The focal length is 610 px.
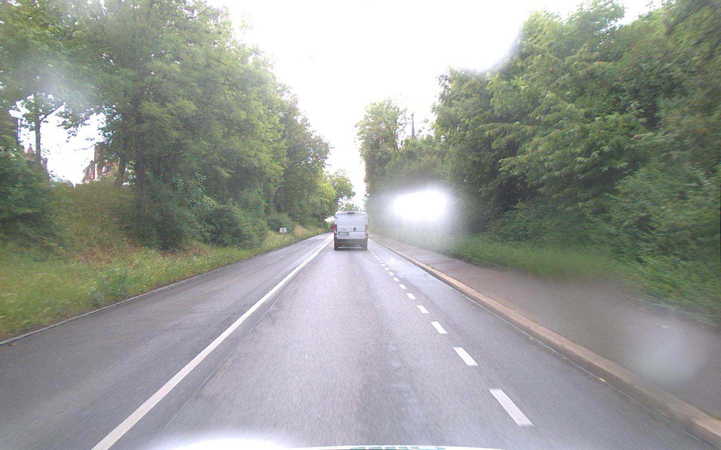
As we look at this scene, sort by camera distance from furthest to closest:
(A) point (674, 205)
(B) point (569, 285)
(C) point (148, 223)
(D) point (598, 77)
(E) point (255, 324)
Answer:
(C) point (148, 223) > (D) point (598, 77) > (B) point (569, 285) > (A) point (674, 205) > (E) point (255, 324)

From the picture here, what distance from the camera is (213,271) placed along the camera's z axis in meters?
22.5

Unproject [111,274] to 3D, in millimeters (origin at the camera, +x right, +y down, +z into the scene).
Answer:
(-6358, 1261, 15132)

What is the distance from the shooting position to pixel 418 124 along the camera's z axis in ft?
169

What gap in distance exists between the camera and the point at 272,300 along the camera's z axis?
12198mm

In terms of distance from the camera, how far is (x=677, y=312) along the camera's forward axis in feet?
27.6

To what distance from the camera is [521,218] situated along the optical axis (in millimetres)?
18576

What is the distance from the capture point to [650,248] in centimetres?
1047

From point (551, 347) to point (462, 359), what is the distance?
1444 mm

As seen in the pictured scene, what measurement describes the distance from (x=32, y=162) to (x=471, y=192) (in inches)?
624

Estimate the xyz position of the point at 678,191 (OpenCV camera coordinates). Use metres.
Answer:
(5.11, -0.47, 9.92)

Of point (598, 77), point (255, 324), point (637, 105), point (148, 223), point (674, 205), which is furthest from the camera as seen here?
point (148, 223)

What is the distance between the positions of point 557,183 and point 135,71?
45.3 feet

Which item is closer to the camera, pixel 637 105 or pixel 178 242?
pixel 637 105

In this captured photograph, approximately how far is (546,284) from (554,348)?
5.70 m

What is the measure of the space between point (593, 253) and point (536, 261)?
6.47 ft

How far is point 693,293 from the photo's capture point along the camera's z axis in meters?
7.94

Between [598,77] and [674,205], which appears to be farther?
[598,77]

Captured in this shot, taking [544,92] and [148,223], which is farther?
[148,223]

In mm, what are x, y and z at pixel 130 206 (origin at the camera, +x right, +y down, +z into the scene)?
(-9391, -560, 24081)

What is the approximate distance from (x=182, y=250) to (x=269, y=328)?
56.1ft

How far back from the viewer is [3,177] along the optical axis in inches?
592

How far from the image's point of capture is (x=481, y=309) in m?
10.9
